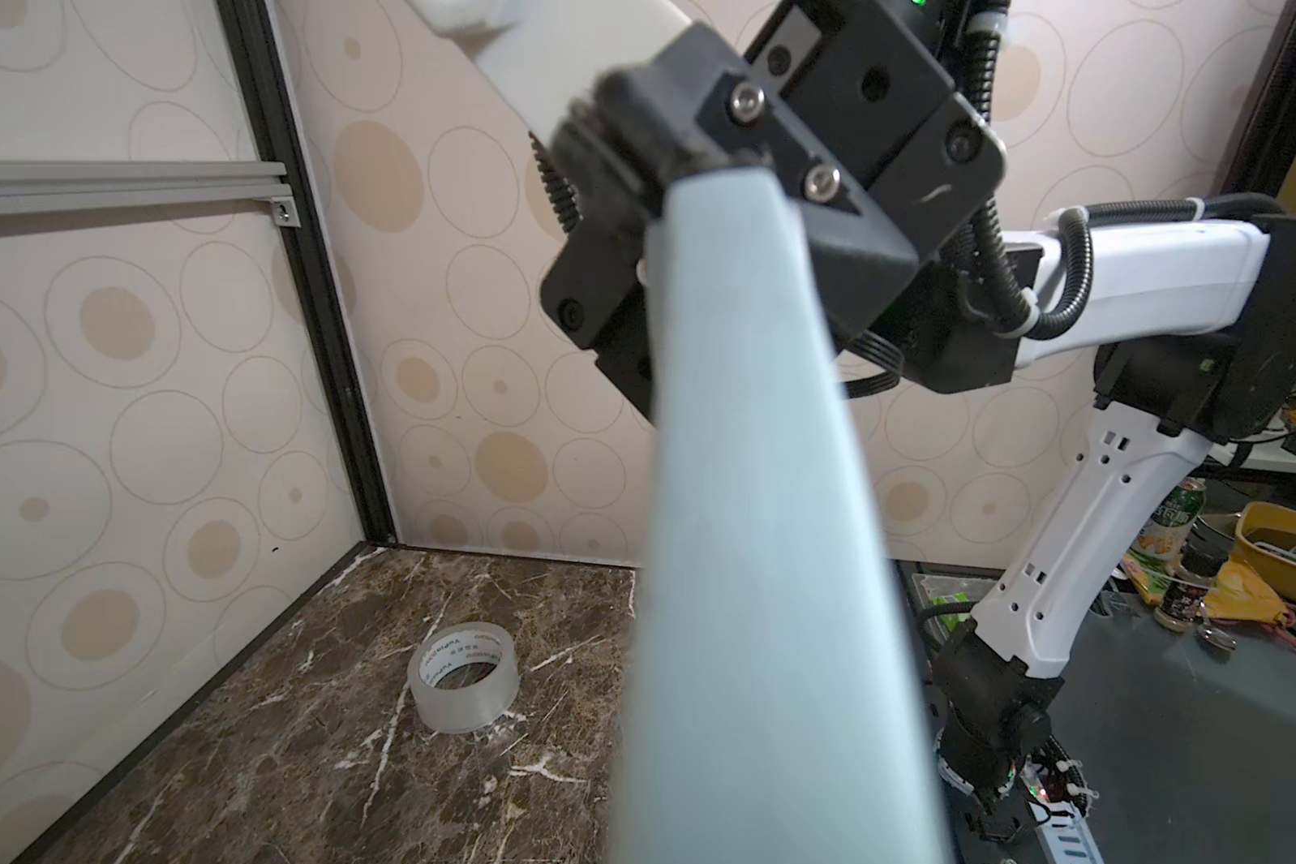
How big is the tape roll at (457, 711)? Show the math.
Physical size: about 10.5 cm
Edges: (449, 628), (482, 727)
Size in the image = sqrt((482 - 449)^2 + (727 - 628)^2) = 104 px
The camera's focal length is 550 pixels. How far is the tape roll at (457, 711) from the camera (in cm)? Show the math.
Depth = focal length * physical size / size in the image = 550 * 10.5 / 104 = 55.5 cm
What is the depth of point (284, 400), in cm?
65.0
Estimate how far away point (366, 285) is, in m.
0.674
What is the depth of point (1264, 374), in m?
0.321
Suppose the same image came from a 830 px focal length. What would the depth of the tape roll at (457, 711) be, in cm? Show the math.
Depth = focal length * physical size / size in the image = 830 * 10.5 / 104 = 83.8 cm
